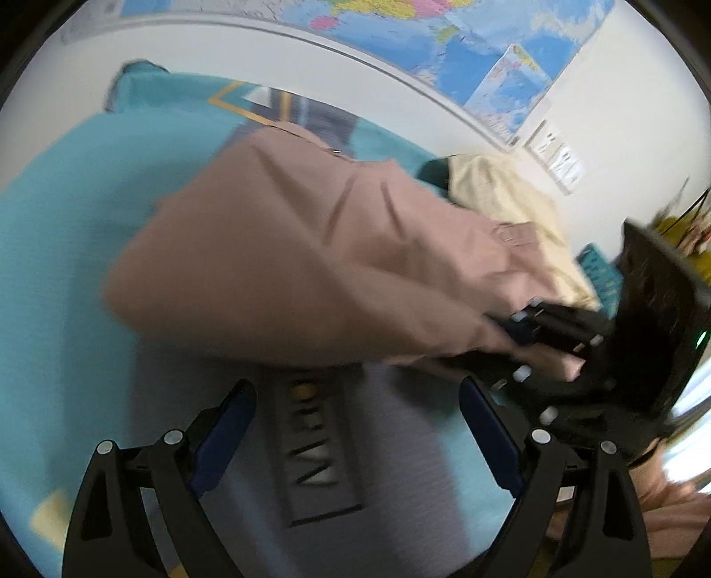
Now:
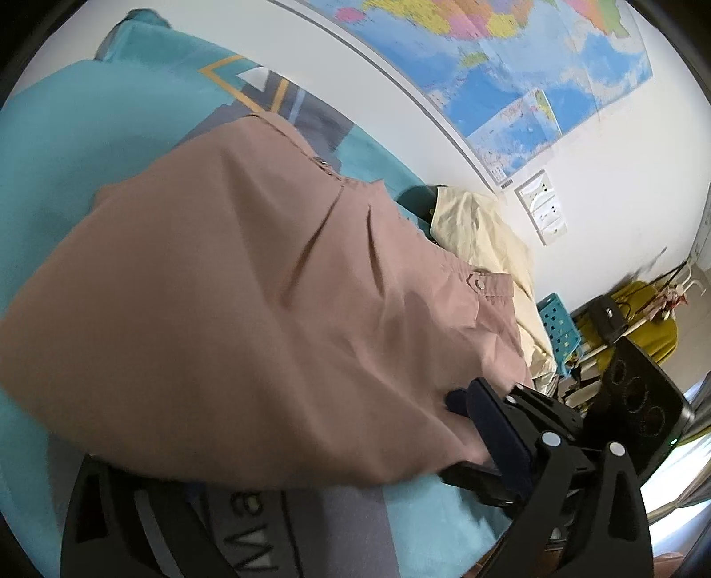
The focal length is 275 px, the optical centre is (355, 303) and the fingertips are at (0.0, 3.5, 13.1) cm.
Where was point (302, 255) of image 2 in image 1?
[332, 217]
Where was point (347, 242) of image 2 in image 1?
[368, 206]
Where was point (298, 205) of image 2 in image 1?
[322, 183]
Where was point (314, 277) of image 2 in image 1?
[346, 231]
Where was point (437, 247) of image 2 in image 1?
[456, 207]
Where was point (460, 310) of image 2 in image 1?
[487, 257]
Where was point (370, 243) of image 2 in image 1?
[389, 206]
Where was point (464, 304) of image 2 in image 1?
[491, 253]
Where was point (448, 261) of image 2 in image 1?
[468, 217]
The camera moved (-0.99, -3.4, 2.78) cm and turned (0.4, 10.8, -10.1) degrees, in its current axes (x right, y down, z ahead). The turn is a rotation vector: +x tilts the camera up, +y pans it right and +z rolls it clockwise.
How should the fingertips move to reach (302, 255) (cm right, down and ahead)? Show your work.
In image 1: (332, 217)
Lens distortion: small
Corrected for the turn = (332, 217) rotated by (-0.4, -10.8, 10.1) degrees = (295, 209)
Shift in y = 209 - 255 = -46 px
Pixels from centre = 209 - 303 = -94 px
Depth = (focal length * move down - pixels from centre * move ahead) / shift = (275 * (-3.4) - (-94) * 2.78) / (-46) = (-935 - (-261.32)) / (-46) = -673.68 / (-46) = 14.6 cm
Right of the camera = (x - centre x) * depth / focal length = (302 - 355) * 14.6 / 275 = -2.8 cm
Down from the camera = (y - centre y) * depth / focal length = (255 - 303) * 14.6 / 275 = -2.5 cm
Offset = (right, down, depth) - fingertips = (-2.8, -2.5, 14.6) - (0.0, 3.5, 13.1) = (-2.8, -6.0, 1.5) cm
Is that point where the fingertips would close? no
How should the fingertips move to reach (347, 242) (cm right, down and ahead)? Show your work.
In image 1: (368, 206)
Lens distortion: too large to triangulate
Depth by eye ~ 16.2 cm
Right of the camera = (x - centre x) * depth / focal length = (347 - 355) * 16.2 / 275 = -0.5 cm
Down from the camera = (y - centre y) * depth / focal length = (242 - 303) * 16.2 / 275 = -3.6 cm
Offset = (right, down, depth) - fingertips = (-0.5, -3.6, 16.2) - (0.0, 3.5, 13.1) = (-0.5, -7.1, 3.1) cm
Is that point where the fingertips would close? no
